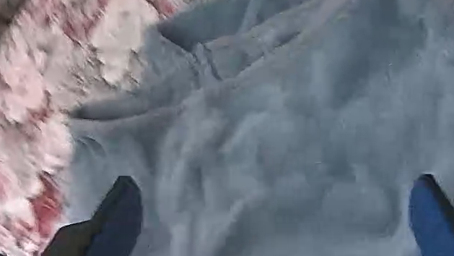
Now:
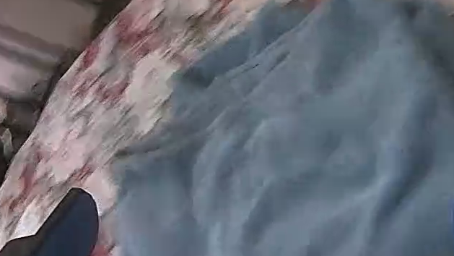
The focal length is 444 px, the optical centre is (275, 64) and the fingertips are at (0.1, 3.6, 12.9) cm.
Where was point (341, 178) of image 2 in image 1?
[346, 219]
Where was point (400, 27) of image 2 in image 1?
out of view
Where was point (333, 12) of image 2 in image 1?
out of view
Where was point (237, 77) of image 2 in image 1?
[226, 49]
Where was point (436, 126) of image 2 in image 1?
out of view
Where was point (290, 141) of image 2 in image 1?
[286, 152]
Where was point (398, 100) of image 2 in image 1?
[435, 131]
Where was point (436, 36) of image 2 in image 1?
out of view
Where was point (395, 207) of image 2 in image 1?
out of view
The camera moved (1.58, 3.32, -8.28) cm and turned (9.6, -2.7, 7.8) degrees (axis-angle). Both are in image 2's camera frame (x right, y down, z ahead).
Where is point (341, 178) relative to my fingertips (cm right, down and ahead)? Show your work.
In image 1: (346, 219)
Lens distortion: small
Corrected for the turn = (346, 219) rotated by (-9.6, 2.7, -7.8) degrees = (401, 296)
Shift in y = 296 - 178 = 118 px
Pixels from centre = 296 - 64 = 232 px
Depth = (focal length * move down - pixels from centre * move ahead) / shift = (444 * 3.32 - 232 * (-8.28)) / 118 = (1474.08 - (-1920.96)) / 118 = 3395.04 / 118 = 28.8 cm
Right of the camera ≈ 4.4 cm
Down from the camera ≈ 7.6 cm
From the fingertips = (right, down, depth) - fingertips = (4.4, 7.6, 28.8) - (0.1, 3.6, 12.9) = (4.3, 4.0, 15.9) cm
Between the fingers? no
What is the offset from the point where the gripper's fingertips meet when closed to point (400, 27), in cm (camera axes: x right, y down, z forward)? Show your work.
In image 1: out of view, so can't triangulate
Estimated depth ≈ 28.5 cm
Right of the camera ≈ 8.3 cm
Down from the camera ≈ -2.5 cm
From the fingertips = (right, down, depth) - fingertips = (8.3, -2.5, 28.5) - (0.1, 3.6, 12.9) = (8.2, -6.1, 15.6) cm
Between the fingers? no
